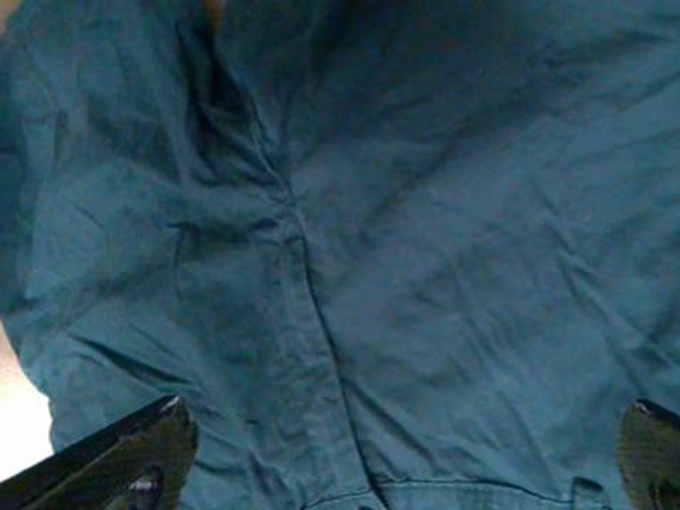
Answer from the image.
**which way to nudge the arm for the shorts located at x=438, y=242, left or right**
Right

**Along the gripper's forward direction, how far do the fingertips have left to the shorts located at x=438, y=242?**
Around 0.153 m

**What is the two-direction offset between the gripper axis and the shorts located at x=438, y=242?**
0.017 m to the right, then 0.025 m down

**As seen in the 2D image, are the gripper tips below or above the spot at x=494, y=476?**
Above

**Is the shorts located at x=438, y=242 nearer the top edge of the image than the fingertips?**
Yes

